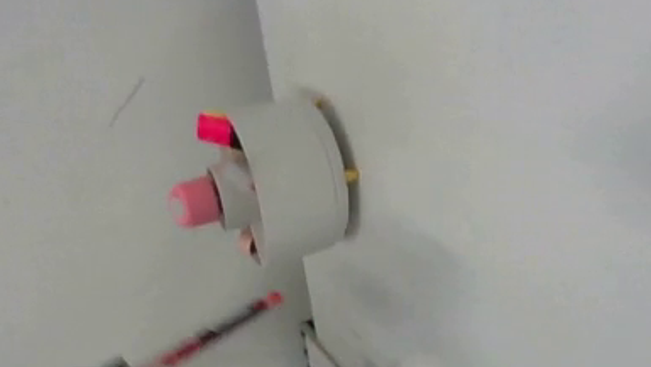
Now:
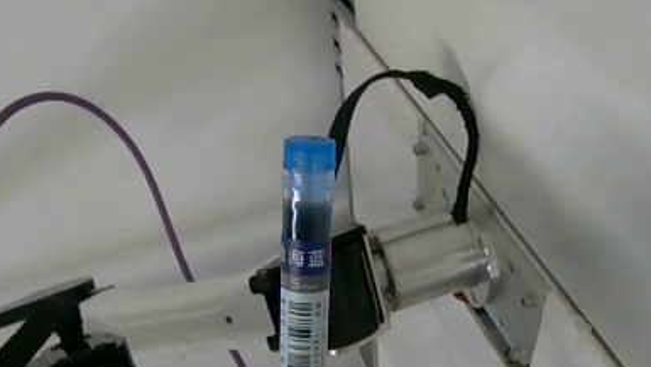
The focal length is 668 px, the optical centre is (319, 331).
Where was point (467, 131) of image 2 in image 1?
out of view
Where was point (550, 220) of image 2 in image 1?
out of view
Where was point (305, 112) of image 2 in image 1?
out of view
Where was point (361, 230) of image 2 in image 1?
out of view
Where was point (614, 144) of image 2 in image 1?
out of view
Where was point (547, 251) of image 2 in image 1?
out of view
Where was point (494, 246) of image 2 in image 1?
out of view
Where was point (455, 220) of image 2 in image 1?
out of view
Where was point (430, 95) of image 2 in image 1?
out of view
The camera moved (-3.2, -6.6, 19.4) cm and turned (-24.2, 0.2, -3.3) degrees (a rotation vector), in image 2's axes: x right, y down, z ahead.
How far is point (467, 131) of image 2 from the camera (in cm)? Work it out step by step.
In image 1: out of view, so can't triangulate
Depth: about 46.1 cm
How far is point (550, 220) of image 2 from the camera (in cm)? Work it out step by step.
In image 1: out of view, so can't triangulate
Depth: about 40.6 cm
